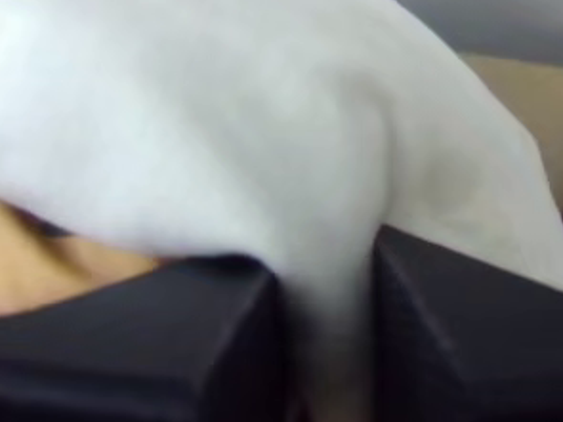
* **3D distance between the point at (300, 258) and the point at (476, 52):** 44.0 cm
* **range to the point at (165, 338):** 5.7 cm
* **the point at (481, 44) observed depth:** 47.6 cm
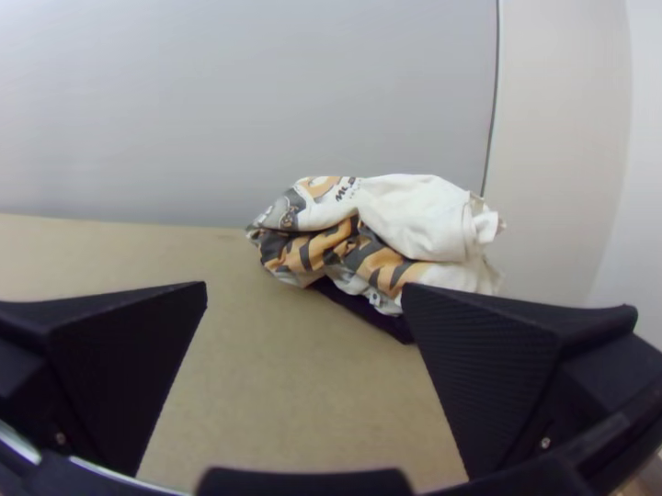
* **3D distance between the point at (149, 224) and the point at (268, 10):** 46.0 cm
* **range to the point at (287, 293):** 37.9 cm
* **the point at (432, 253) observed depth:** 27.9 cm
